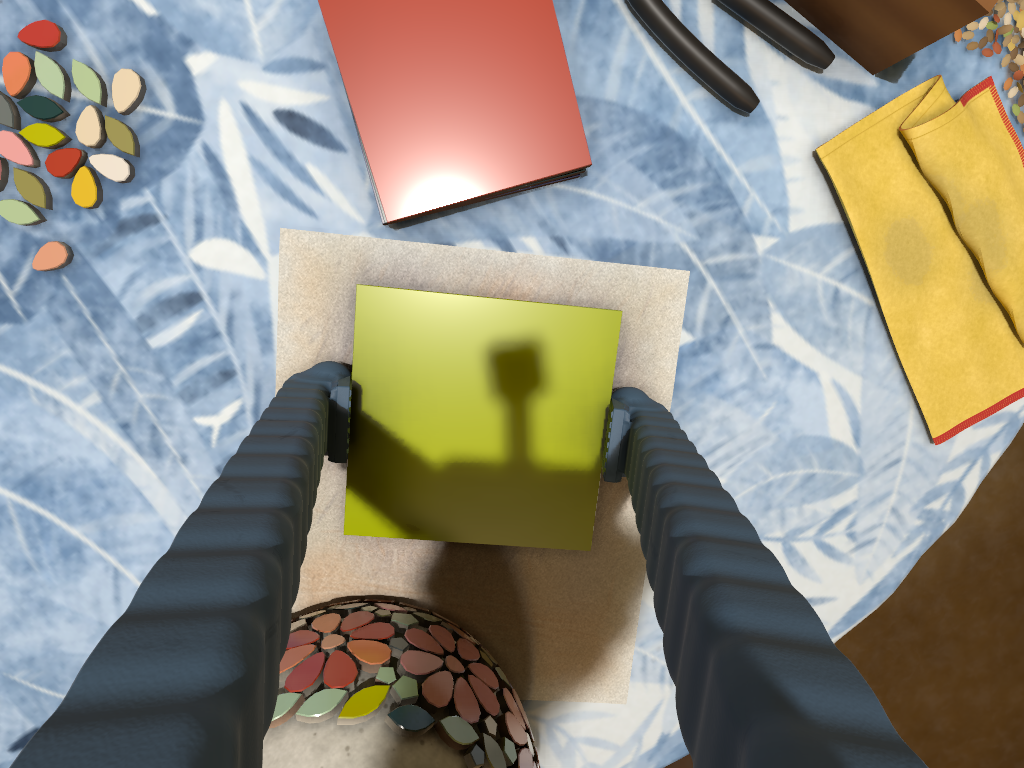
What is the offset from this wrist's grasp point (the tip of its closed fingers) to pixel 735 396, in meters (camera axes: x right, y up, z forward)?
(0.149, 0.012, 0.023)

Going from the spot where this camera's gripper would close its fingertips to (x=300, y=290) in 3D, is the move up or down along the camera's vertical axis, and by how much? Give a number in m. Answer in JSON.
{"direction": "up", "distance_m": 0.070}

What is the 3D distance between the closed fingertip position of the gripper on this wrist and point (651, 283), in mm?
122

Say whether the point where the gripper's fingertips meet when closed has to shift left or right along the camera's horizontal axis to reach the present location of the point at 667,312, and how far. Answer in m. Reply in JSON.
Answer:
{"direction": "right", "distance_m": 0.106}

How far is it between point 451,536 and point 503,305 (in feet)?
0.421

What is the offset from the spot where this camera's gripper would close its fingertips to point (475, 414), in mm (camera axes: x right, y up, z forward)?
(-2, 3, -12)

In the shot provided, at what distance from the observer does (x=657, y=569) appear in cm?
15.5

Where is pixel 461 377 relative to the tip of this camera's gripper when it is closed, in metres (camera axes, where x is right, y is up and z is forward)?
(-0.009, 0.022, -0.016)

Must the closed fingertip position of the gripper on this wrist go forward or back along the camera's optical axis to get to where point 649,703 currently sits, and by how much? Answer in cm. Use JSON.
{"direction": "forward", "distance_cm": 5.4}

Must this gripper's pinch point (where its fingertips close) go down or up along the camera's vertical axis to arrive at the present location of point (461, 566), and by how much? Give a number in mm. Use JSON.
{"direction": "down", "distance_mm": 91}

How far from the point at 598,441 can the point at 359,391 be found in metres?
0.129

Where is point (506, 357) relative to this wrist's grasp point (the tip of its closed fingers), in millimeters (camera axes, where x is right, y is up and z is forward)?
(15, 33, -17)

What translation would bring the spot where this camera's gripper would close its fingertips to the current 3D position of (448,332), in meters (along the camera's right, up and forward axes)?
(-0.015, 0.045, -0.021)

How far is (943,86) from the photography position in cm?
29.5

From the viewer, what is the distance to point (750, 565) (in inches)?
4.74

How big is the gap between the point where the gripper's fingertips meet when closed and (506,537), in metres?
0.067

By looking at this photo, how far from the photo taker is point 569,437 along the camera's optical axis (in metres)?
0.295

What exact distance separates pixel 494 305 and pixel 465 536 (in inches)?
4.97

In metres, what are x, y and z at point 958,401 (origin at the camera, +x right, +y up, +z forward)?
(0.268, -0.011, 0.331)

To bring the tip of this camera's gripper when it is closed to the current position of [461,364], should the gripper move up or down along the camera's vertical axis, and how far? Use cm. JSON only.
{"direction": "up", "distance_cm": 2.9}
